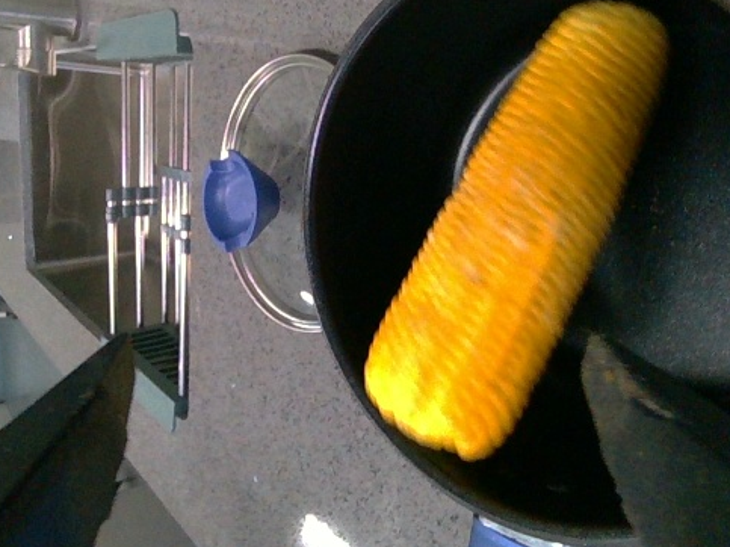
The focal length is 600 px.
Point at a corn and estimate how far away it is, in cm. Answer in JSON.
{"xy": [469, 333], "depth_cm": 18.1}
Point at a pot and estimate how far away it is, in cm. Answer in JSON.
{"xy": [683, 284], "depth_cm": 20.3}
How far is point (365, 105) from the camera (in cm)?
22.6
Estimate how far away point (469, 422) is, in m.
0.180
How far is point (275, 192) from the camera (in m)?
0.356
